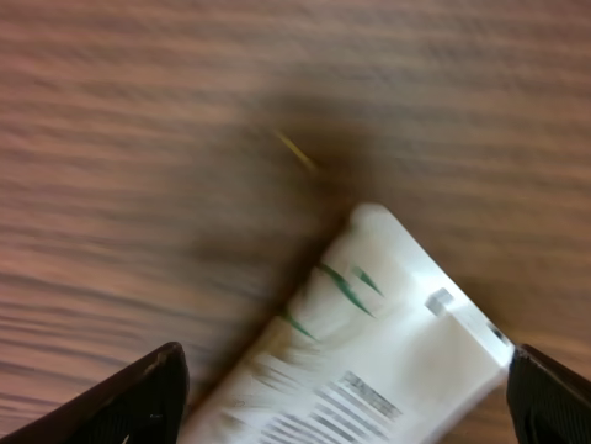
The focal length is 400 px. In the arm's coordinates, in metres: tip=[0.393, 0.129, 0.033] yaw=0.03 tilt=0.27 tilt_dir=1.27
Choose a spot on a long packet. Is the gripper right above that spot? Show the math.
Long packet: at (381, 355)
Where the gripper would land: (336, 307)
Offset right in the picture ~ 0.014 m
Offset up in the picture ~ -0.017 m
Picture right, in the arm's axes = (cos(yaw), sin(yaw)) = (cos(0.03), sin(0.03)) = (1.000, 0.030)
Picture up, in the arm's axes = (-sin(yaw), cos(yaw)) = (-0.030, 1.000)
Move = offset right * picture right + offset up * picture up = 0.014 * (1.000, 0.030) + (-0.017) * (-0.030, 1.000) = (0.015, -0.017) m
Goal = tip + move = (0.393, 0.129) + (0.015, -0.017) = (0.408, 0.112) m
Distance to move = sqrt(0.015**2 + (-0.017)**2) = 0.023 m
Lined up (within 0.02 m)? 0.023 >= 0.02, so no
